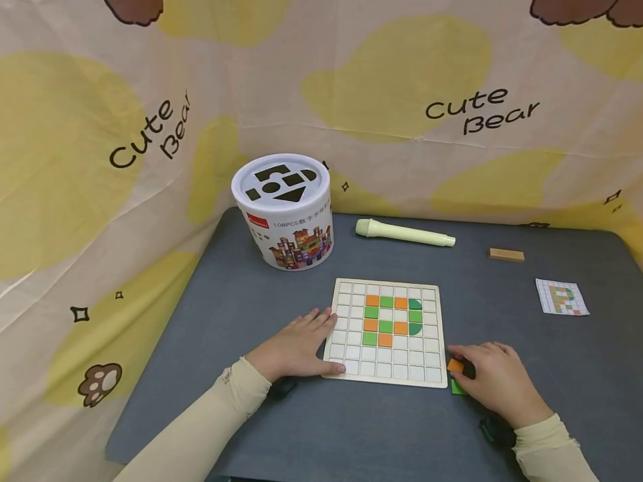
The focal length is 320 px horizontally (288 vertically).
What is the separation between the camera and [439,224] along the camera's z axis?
765 millimetres

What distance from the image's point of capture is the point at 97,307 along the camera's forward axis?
519 mm

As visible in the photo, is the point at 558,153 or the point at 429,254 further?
the point at 429,254

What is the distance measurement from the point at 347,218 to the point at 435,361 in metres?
0.414

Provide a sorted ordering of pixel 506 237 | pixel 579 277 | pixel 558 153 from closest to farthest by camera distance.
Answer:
pixel 558 153, pixel 579 277, pixel 506 237

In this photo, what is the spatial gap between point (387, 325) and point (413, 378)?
0.371 feet

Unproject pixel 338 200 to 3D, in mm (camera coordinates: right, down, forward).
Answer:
(42, -107, 752)

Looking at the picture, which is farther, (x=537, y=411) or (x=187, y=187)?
(x=187, y=187)

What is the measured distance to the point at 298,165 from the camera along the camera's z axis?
643 millimetres

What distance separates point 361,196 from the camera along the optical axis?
73.8 centimetres

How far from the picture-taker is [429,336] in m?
0.596

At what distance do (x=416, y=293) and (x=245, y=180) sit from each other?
42.8cm

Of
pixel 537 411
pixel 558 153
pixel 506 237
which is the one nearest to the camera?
pixel 537 411

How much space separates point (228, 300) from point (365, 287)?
0.944ft

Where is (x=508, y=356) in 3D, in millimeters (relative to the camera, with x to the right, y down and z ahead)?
(306, 211, 493)

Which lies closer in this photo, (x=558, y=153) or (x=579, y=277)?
(x=558, y=153)

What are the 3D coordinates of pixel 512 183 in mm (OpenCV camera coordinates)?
(395, -133, 623)

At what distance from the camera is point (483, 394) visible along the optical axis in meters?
0.463

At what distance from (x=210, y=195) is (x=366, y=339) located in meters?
0.490

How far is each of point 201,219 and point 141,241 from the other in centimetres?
18.4

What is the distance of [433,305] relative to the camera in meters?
0.636

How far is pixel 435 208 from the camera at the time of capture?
28.12 inches

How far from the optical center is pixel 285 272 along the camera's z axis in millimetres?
718
